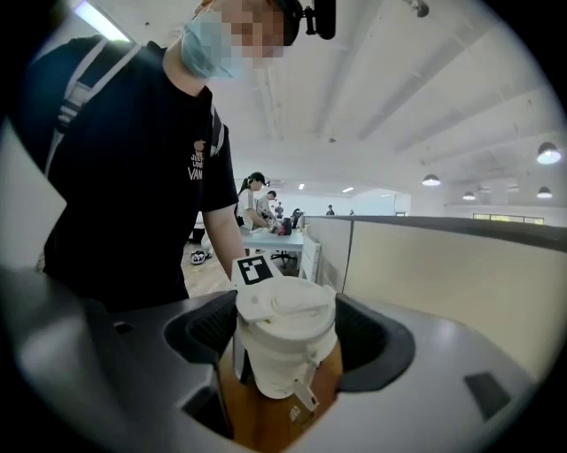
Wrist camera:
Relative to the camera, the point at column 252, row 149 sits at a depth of 385.6 centimeters.
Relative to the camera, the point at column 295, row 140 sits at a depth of 372.8 centimeters.
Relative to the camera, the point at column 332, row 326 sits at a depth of 9.1 centimeters.
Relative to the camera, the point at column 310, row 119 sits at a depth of 281.3 centimeters.
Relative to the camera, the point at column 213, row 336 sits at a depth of 7.1 centimeters.
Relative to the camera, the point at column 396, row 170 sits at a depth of 376.3 centimeters.
